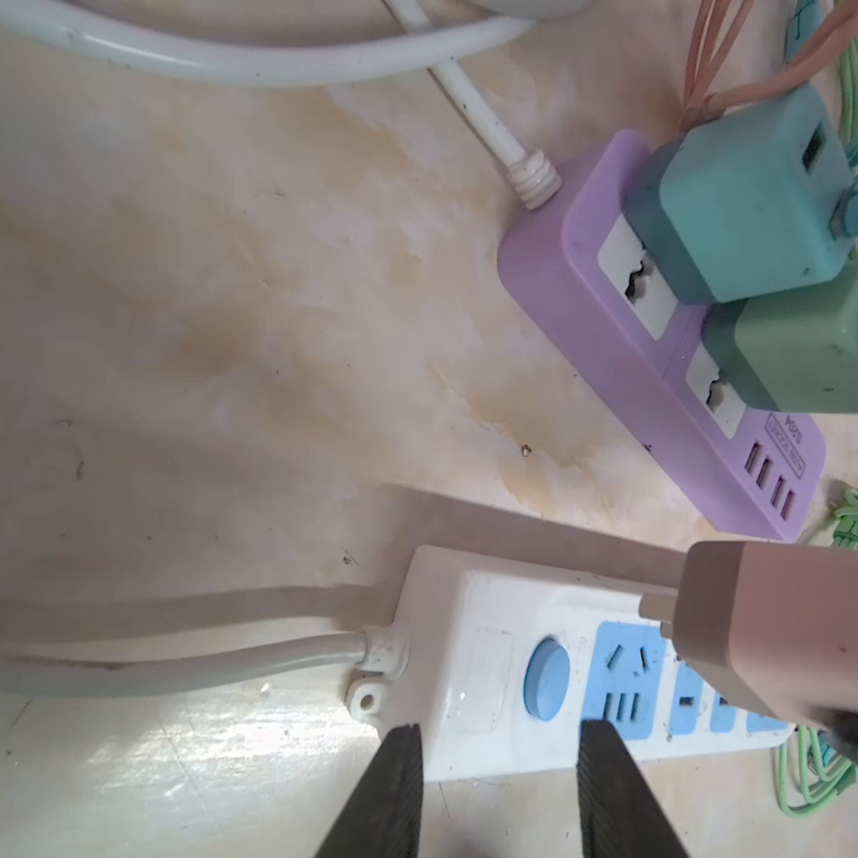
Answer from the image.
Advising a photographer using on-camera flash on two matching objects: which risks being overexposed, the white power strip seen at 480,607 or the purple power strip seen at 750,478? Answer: the white power strip
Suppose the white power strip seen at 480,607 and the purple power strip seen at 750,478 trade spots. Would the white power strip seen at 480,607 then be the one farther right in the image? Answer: yes
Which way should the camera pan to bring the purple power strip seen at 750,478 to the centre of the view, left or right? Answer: right
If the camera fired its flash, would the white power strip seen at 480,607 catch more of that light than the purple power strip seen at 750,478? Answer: yes
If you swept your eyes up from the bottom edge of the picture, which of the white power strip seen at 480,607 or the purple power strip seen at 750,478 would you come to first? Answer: the white power strip
